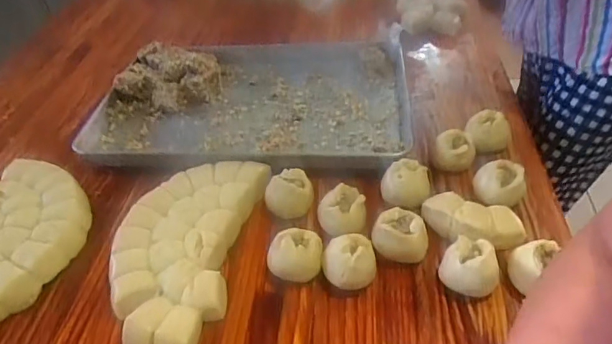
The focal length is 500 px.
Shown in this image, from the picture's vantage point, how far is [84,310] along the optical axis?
68.4 centimetres

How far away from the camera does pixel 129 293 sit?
0.660 m

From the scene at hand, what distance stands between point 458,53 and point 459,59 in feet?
0.081

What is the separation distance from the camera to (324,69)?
1177 millimetres

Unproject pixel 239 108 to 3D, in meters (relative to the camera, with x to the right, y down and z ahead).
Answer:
(-0.139, -0.134, 1.043)

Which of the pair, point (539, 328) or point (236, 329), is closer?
point (539, 328)

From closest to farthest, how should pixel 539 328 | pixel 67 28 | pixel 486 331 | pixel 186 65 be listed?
pixel 539 328 < pixel 486 331 < pixel 186 65 < pixel 67 28

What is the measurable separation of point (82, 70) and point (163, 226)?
65.8cm

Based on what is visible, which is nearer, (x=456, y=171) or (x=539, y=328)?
(x=539, y=328)

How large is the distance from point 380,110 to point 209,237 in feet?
1.534

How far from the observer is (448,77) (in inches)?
44.36

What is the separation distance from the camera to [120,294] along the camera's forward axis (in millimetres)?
656

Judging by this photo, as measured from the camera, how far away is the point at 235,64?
115.7 centimetres

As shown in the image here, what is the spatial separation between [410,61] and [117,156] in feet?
2.209

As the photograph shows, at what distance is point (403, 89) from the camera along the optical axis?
3.487 feet

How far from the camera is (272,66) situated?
1.163 m

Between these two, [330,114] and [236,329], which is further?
[330,114]

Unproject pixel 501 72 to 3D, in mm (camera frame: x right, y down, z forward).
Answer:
(428, -217, 1084)

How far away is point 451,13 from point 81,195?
1.053 meters

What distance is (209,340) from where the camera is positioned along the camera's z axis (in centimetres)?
65.1

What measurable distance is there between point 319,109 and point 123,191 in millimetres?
411

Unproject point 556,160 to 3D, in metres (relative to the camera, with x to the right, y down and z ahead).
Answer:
(0.506, -0.023, 0.999)

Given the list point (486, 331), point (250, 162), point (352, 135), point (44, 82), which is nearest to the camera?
point (486, 331)
